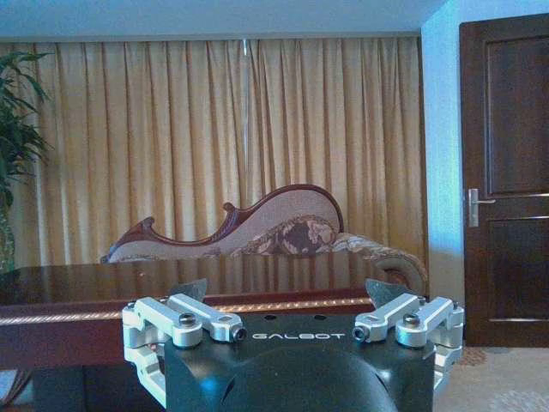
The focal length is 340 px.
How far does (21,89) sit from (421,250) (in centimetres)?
363.2

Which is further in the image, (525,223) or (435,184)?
(435,184)

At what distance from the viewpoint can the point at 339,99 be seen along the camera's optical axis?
291.6 cm

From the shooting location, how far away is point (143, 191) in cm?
282.0

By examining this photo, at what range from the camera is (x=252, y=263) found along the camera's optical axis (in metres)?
1.077

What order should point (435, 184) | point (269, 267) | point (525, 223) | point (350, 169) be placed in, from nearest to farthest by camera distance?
point (269, 267), point (525, 223), point (435, 184), point (350, 169)

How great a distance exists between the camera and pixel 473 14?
211.6 centimetres

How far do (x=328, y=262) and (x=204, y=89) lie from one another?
7.391ft

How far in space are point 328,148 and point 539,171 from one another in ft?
4.864

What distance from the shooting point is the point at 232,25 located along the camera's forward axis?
246.4cm

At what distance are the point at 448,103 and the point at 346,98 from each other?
91.4 cm

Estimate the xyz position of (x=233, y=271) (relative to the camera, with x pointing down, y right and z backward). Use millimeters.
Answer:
(184, -107, -985)

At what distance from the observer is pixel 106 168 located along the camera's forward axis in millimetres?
2797

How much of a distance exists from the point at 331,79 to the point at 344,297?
2540 mm

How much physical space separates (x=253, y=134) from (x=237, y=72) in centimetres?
53.8

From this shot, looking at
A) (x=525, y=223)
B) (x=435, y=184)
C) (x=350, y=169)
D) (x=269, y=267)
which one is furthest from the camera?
(x=350, y=169)

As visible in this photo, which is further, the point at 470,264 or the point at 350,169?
the point at 350,169

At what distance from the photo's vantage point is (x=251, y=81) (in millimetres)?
2854

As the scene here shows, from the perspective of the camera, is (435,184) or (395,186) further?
(395,186)

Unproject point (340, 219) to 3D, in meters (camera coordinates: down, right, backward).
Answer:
(0.075, 0.507, -2.412)

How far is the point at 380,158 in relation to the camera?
2937 millimetres

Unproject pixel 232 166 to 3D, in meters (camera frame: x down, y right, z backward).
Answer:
(-0.360, -0.315, -2.830)

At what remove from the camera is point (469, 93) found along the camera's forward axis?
6.619ft
